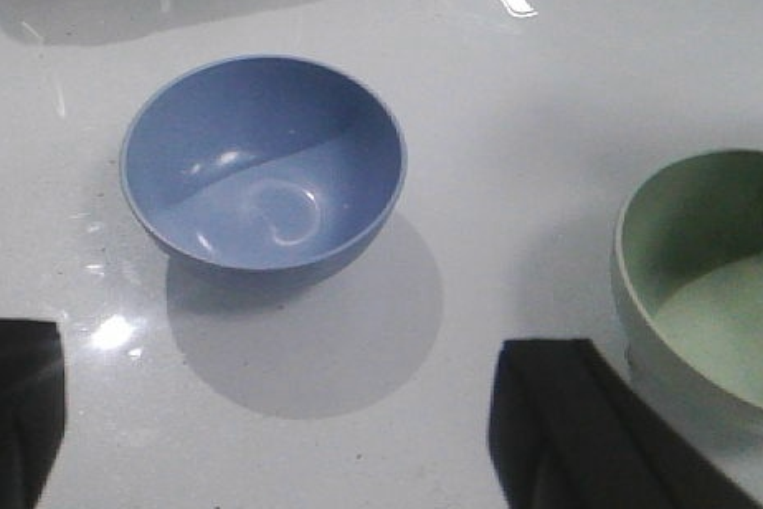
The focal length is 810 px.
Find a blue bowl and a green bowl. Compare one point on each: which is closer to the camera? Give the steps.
Blue bowl: at (265, 164), depth ≈ 43.5 cm
Green bowl: at (715, 296), depth ≈ 38.2 cm
Compare the depths: 38.2 < 43.5
Closer to the camera: green bowl
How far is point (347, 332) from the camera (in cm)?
38.1
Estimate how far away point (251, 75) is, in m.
0.424
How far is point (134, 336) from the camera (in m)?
0.382
